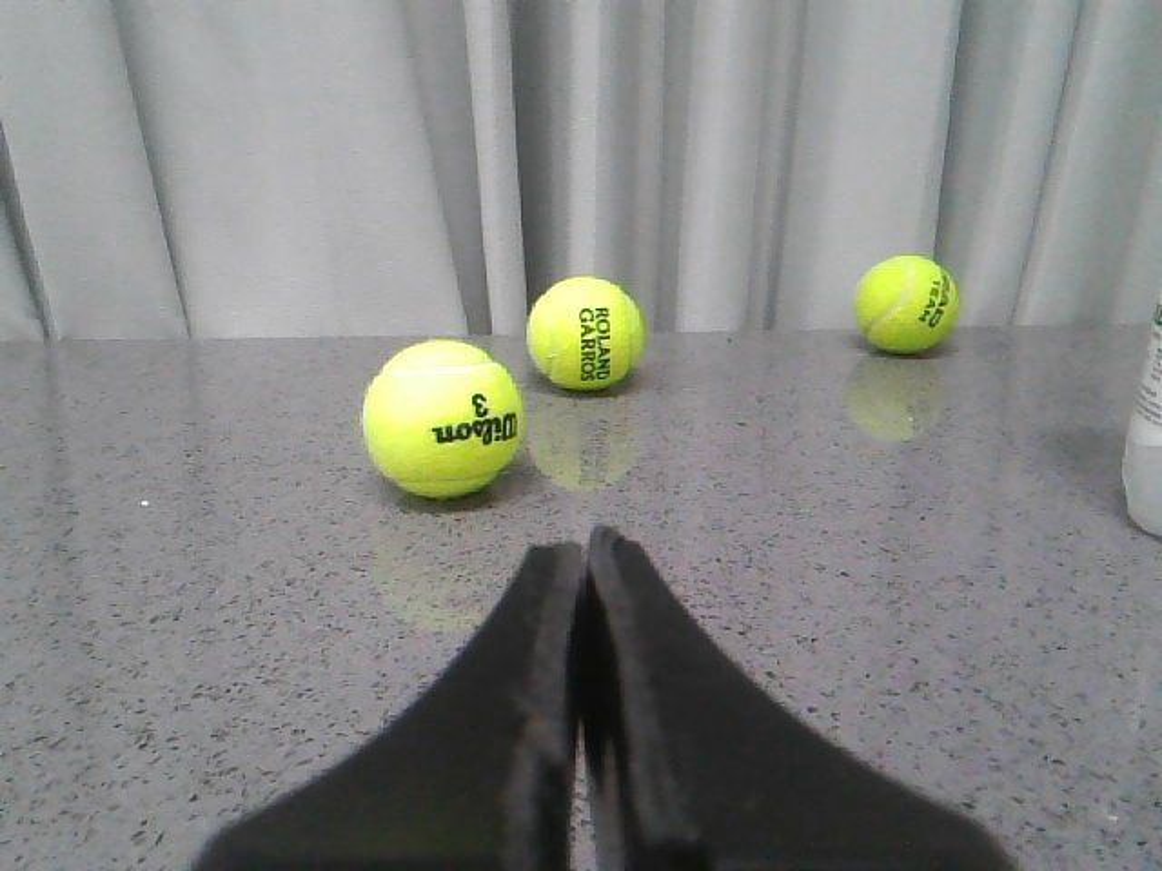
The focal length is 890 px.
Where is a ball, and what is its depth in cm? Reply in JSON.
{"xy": [442, 407], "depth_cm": 35.3}
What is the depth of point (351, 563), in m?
0.336
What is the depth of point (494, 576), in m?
0.327
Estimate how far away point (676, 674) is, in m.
0.083
